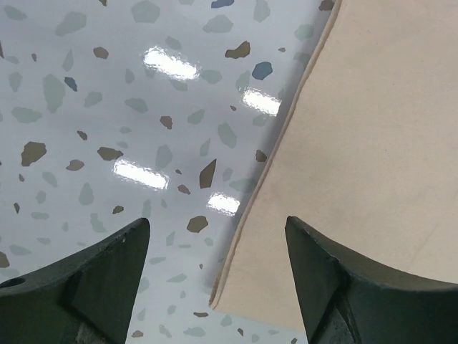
Question: How far ahead along the tool axis is the cloth at (x=363, y=165) from the TCP?
[a] 79 mm
[b] 123 mm
[c] 50 mm
[d] 32 mm
Answer: a

Question: lateral offset of the cloth at (x=363, y=165) from the gripper fingers?
[a] left by 117 mm
[b] right by 117 mm
Answer: b

